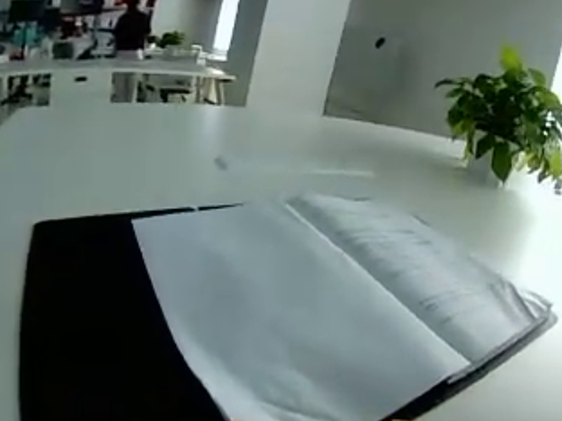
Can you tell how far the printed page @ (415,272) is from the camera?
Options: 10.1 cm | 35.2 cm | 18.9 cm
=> 35.2 cm
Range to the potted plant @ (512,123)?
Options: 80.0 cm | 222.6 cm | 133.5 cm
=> 80.0 cm
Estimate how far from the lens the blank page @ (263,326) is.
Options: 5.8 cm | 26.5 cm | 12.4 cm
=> 26.5 cm
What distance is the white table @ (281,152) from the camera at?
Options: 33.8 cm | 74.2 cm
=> 74.2 cm
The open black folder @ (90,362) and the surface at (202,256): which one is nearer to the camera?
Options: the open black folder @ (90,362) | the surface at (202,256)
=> the open black folder @ (90,362)
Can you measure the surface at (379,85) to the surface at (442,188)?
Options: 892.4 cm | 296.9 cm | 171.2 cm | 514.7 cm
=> 296.9 cm
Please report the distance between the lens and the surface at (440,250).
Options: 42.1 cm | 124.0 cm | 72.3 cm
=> 42.1 cm
